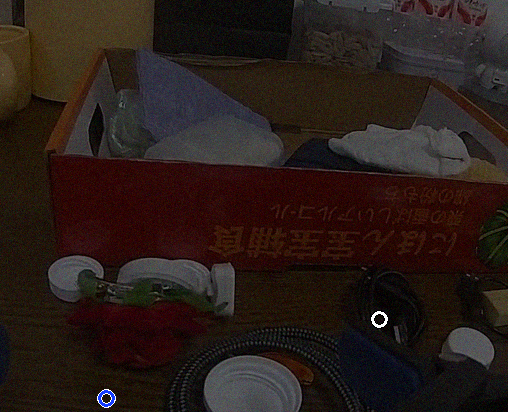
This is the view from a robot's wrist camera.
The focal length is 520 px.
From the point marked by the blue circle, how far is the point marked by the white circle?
Approximately 15.2 centimetres.
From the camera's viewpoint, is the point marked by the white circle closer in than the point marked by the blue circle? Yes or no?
No.
